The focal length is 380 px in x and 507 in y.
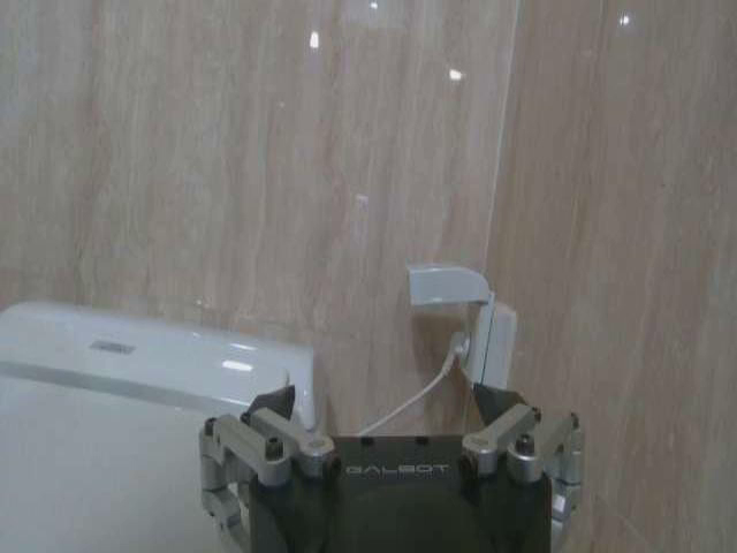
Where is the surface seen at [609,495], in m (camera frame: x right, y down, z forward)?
(0.217, 0.146, 0.333)

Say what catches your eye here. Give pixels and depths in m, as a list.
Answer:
- white wall socket (478, 323): 0.501 m

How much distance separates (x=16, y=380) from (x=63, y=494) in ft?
0.387

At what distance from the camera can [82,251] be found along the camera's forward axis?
0.599 m

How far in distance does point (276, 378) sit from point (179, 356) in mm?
103

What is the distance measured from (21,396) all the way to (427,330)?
0.504 meters

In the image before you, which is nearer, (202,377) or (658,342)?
(658,342)

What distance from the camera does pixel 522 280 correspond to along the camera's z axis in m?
0.519

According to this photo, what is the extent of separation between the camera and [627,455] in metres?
0.321

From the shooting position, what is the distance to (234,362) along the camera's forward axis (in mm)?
405

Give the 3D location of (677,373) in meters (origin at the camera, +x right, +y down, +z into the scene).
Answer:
(0.244, 0.055, 0.291)

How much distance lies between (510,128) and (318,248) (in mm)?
351

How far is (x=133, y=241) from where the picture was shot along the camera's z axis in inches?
23.75

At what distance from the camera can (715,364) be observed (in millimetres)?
265

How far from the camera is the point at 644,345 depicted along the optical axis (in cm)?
32.4

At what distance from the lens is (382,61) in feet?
2.028

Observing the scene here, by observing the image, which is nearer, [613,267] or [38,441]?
[38,441]

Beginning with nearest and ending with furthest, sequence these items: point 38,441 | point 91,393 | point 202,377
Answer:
point 38,441, point 91,393, point 202,377
